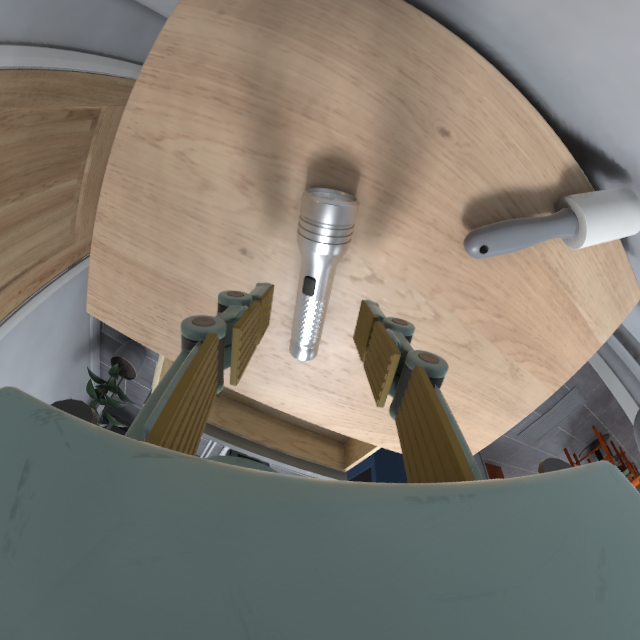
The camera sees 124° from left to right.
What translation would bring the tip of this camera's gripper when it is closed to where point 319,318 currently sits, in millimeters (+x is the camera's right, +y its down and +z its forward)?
(3, -3, 65)

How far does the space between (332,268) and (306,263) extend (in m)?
0.022

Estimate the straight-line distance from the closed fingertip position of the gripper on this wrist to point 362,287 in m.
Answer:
0.096

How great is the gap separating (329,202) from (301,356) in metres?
0.155

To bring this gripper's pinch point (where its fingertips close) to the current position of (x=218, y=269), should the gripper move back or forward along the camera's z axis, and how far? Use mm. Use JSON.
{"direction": "forward", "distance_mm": 73}

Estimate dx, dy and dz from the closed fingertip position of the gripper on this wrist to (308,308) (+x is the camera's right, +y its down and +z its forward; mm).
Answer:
(-6, -12, 56)

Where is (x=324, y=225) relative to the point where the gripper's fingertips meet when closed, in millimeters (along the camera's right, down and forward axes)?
(7, -70, 4)

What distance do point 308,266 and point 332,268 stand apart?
20 millimetres

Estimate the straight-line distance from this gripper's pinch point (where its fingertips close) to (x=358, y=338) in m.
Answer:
0.034

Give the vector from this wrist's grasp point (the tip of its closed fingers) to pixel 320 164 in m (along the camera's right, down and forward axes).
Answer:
(0.004, -0.128, 0.017)

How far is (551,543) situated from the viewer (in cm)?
2.0

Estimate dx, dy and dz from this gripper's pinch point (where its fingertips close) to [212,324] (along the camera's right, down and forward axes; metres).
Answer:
(-0.043, 0.000, -0.078)

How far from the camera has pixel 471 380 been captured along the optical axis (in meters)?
0.344

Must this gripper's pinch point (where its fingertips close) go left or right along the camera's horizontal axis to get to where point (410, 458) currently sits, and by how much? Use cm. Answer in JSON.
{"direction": "right", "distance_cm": 3.8}

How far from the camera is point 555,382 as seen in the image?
34.8 cm

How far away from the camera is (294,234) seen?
252mm

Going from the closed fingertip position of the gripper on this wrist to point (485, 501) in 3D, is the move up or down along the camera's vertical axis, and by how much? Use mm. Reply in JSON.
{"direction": "down", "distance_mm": 21}

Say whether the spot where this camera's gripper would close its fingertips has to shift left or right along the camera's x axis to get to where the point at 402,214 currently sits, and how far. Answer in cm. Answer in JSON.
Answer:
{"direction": "right", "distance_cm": 7.5}

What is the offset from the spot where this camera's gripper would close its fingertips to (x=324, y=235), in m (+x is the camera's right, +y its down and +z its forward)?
(0.007, -0.063, 0.008)

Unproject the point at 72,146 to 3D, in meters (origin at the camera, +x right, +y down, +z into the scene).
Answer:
(-0.798, -0.560, 0.593)
